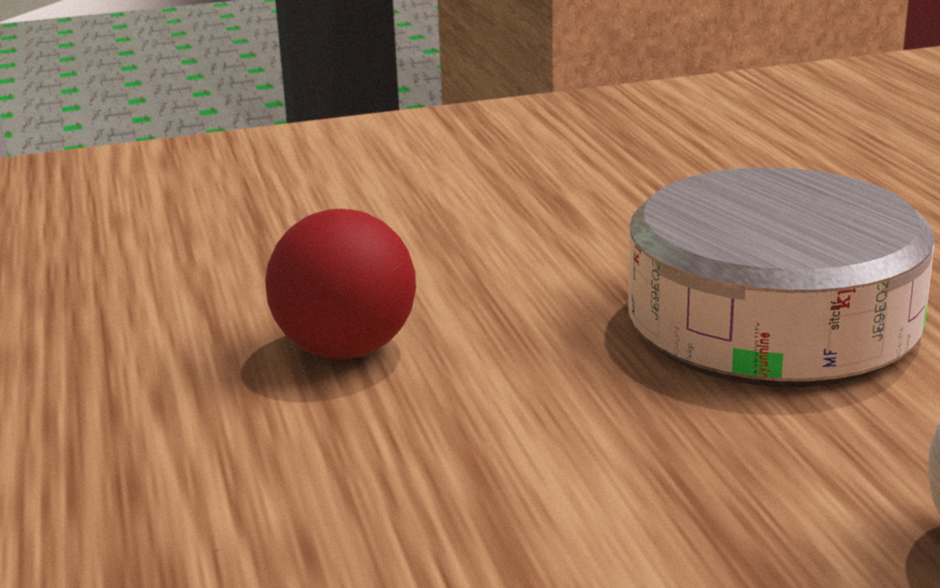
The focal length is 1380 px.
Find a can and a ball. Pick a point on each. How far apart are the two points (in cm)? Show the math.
Can: at (779, 275), depth: about 35.9 cm
Ball: at (340, 284), depth: about 37.2 cm
Gap across the image: about 11.6 cm
Depth gap = 37.2 - 35.9 = 1.3 cm
Distance = sqrt(gap across the image^2 + depth gap^2) = sqrt(11.6^2 + 1.3^2) = 11.7 cm
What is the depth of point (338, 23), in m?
3.007
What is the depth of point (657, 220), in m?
0.393
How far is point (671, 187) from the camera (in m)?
0.415
